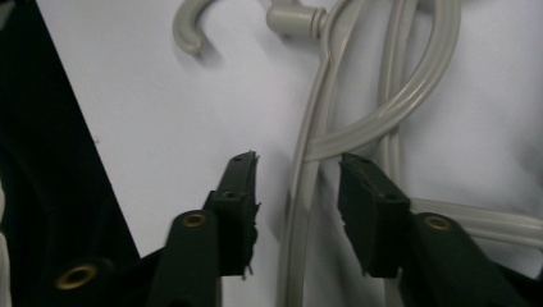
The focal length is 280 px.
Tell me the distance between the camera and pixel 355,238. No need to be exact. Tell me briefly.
Pixel 355,238 has a depth from the camera of 8cm.
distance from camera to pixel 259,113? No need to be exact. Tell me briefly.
In camera coordinates, pixel 259,113 has a depth of 13cm.
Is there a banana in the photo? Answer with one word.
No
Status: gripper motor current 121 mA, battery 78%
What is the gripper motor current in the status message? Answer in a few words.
121 mA
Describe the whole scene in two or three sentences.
Grey plastic pieces with curved and straight parts, which look like clothes hangers, lie on a pale surface. Two dark gripper jaws reach in from the bottom, one on each side of a grey strip. A black area fills the left edge.
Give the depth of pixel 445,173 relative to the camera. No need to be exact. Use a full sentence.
Seen from the camera, pixel 445,173 lies at a depth of 11cm.
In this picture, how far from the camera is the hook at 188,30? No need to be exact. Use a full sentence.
In camera coordinates, the hook at 188,30 has a depth of 15cm.
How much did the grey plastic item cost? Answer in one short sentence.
I can't tell its price from the photo.
